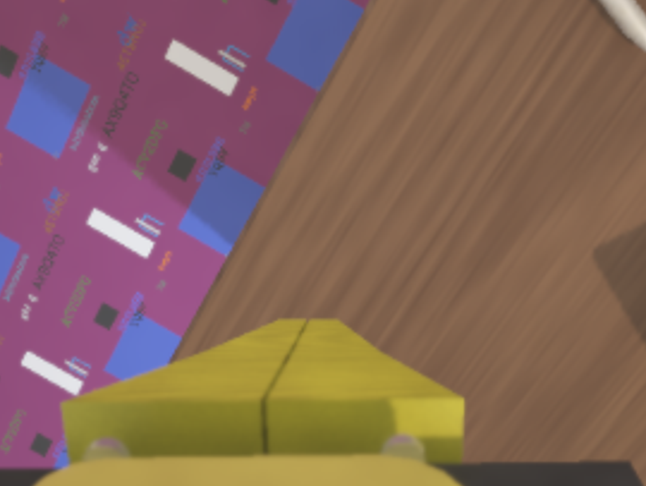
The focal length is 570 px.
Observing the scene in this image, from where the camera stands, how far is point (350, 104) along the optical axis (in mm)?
161

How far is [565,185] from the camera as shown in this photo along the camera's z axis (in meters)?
0.16

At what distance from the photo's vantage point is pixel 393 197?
17.0 cm

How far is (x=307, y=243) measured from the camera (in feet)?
0.60

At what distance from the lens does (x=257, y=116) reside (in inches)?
37.31
